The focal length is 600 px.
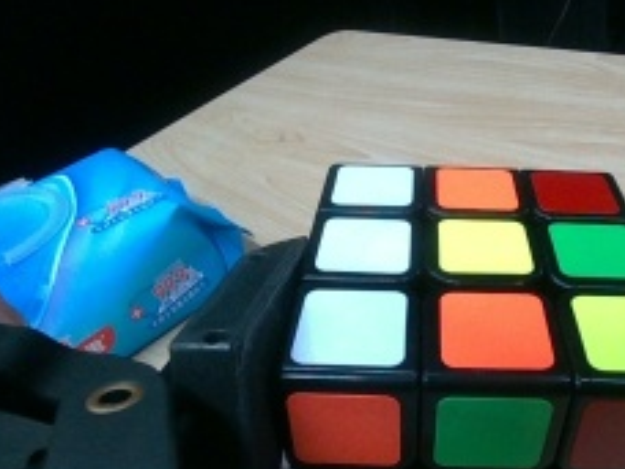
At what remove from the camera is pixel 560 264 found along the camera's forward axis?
7.7 cm

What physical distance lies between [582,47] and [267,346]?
5.265 feet

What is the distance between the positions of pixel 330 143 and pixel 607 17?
1264 millimetres

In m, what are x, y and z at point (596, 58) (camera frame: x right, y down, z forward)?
(0.226, -0.141, 0.450)

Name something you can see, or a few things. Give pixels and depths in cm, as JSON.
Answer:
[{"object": "puzzle cube", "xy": [481, 341], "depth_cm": 6.8}]

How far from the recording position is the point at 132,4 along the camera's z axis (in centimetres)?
94.2

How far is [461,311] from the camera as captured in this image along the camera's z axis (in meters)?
0.072

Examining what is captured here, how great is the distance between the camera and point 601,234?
0.082m

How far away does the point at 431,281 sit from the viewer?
77mm

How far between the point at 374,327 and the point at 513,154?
1.092 feet

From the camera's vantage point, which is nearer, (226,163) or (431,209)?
(431,209)

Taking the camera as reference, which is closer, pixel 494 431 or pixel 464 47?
pixel 494 431

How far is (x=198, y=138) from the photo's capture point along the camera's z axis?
1.798 feet

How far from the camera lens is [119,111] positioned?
0.966 metres

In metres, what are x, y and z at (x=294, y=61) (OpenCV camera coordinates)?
(-0.016, -0.180, 0.640)

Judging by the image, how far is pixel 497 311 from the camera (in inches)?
2.83

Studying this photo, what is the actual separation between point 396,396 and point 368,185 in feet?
0.132

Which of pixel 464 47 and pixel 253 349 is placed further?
pixel 464 47
